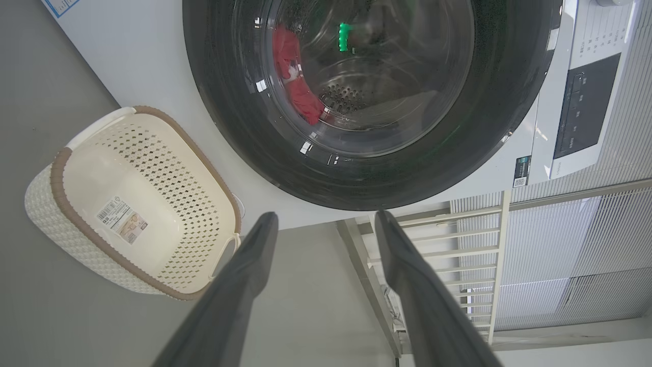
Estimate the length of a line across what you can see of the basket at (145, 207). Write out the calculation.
Real size ≈ 25.1 cm
Edge pixels: (88, 267), (199, 151)
Size in pixels = sqrt((199 - 88)^2 + (267 - 151)^2) = 161 px
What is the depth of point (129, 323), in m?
0.423
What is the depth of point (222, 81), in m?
0.374
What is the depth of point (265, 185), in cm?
53.5
